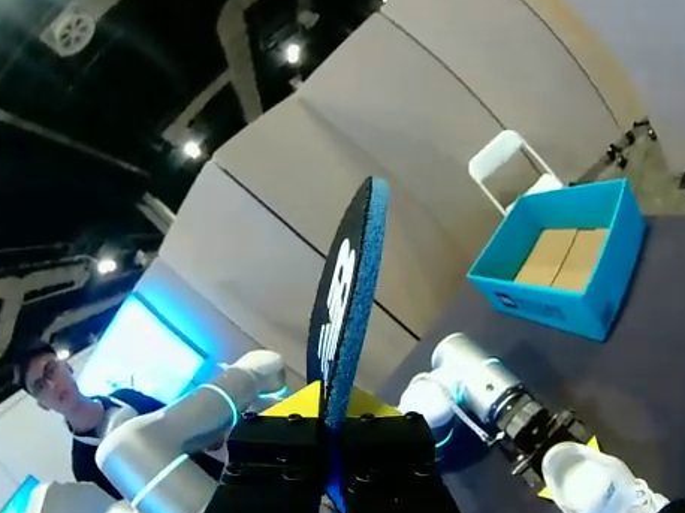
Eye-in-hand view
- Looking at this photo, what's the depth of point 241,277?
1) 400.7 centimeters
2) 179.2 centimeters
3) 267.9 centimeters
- 2)
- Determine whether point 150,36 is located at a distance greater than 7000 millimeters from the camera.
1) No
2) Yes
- 1)
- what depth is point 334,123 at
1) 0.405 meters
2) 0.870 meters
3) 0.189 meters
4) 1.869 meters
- 4)
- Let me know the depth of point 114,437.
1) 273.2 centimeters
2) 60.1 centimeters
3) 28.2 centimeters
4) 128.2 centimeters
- 3)
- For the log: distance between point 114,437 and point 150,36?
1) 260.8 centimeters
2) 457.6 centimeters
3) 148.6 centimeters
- 2)
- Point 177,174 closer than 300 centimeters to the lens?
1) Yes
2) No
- 2)
